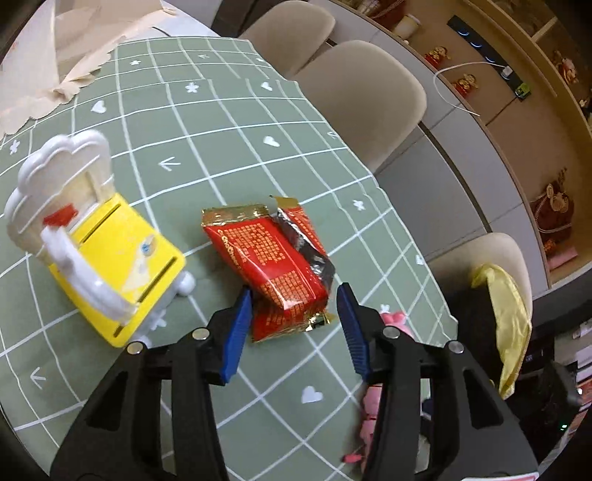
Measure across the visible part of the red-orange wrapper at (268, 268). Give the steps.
Physical span ≈ 7.8 cm
Edge pixels: (241, 206), (297, 331)
Span in pixels = √((297 - 241)² + (331 - 206)²) = 137 px
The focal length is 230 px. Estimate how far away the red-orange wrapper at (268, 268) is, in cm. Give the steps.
Depth = focal length × physical span / span in pixels = 230 × 7.8 / 137 = 13.1 cm
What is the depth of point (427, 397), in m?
0.161
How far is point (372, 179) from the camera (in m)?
0.258
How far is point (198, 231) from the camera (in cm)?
13.3
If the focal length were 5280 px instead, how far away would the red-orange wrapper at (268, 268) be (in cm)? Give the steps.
Depth = focal length × physical span / span in pixels = 5280 × 7.8 / 137 = 300.6 cm
